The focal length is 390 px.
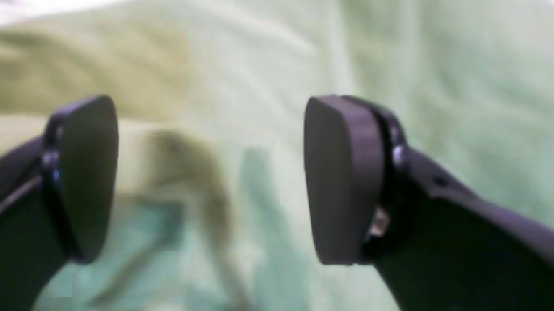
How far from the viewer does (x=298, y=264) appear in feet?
0.567

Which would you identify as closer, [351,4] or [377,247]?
[377,247]

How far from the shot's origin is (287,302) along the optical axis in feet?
0.556

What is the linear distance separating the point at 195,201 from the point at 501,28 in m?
0.154

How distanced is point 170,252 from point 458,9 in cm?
16.8

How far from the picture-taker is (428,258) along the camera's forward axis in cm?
7.9

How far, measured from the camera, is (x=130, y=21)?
0.173m

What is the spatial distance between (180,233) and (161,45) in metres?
0.086

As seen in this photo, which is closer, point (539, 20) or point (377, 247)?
point (377, 247)

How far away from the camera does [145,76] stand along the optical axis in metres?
0.172

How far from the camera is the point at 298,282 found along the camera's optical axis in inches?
6.77

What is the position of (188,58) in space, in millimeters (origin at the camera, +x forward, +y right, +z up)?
(175, -41, 45)

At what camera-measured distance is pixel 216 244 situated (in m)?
0.168

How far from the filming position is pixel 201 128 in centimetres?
17.0

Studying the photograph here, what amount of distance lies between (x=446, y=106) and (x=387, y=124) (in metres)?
0.115

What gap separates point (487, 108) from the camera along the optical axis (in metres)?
0.187

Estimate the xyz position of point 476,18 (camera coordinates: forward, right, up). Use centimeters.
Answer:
(18.8, 8.7, 6.1)

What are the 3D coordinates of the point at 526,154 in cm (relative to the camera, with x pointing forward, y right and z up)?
(18.6, 10.5, 0.1)

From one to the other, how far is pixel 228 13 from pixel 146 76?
0.048 m

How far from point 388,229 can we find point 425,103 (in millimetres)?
114

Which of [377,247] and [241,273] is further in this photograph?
[241,273]
